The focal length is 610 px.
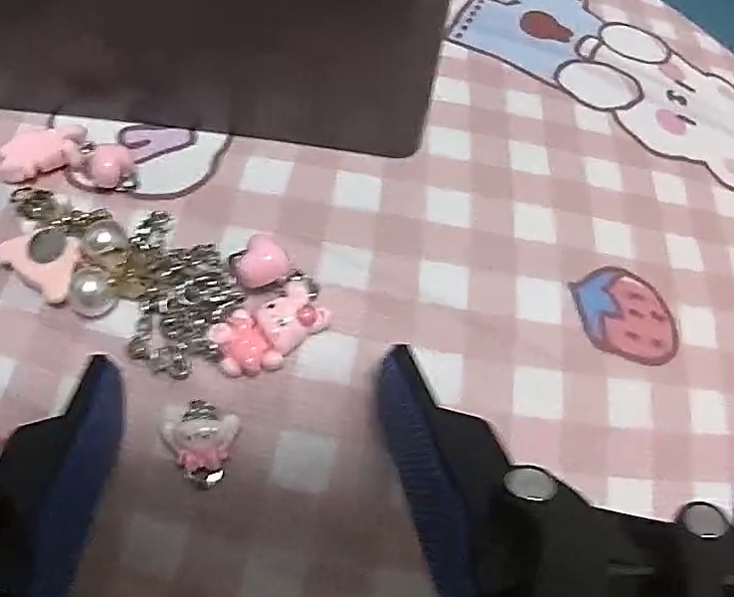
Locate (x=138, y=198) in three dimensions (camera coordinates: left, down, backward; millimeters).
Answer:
(59, -26, -150)

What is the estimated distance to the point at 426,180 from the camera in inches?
6.50

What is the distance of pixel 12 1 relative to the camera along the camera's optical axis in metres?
0.13

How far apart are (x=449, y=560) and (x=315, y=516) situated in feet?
0.14

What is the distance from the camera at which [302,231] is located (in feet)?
0.50

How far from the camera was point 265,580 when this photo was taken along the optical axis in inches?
4.26

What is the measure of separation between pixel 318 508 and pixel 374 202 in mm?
79

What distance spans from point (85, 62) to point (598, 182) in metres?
0.15

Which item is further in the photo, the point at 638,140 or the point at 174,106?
the point at 638,140

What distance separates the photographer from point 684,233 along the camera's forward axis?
0.551ft

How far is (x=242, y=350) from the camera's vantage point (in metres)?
0.13

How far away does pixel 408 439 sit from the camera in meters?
0.10

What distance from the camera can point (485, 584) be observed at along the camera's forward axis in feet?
0.23

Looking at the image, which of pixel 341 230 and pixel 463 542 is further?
pixel 341 230

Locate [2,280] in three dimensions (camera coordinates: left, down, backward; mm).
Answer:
(89, -3, -132)

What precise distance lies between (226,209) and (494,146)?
0.265 feet

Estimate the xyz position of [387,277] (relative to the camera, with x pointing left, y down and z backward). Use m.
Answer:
(-0.005, -0.005, -0.148)

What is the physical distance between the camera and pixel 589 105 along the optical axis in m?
0.19

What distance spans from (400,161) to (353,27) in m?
0.04

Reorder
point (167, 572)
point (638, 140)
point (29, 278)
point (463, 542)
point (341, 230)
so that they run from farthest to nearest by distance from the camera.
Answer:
point (638, 140) > point (341, 230) > point (29, 278) > point (167, 572) > point (463, 542)

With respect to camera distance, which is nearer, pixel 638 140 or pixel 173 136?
pixel 173 136

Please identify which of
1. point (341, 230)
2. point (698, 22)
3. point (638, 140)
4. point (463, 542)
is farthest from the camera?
point (698, 22)

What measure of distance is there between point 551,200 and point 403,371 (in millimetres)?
82
